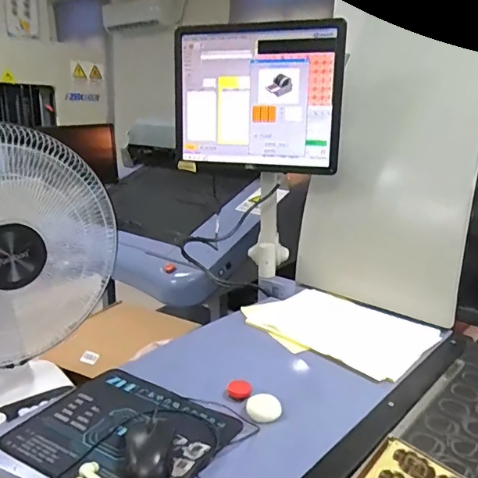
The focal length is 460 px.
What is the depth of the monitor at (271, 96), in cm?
101.1
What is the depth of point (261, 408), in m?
0.697
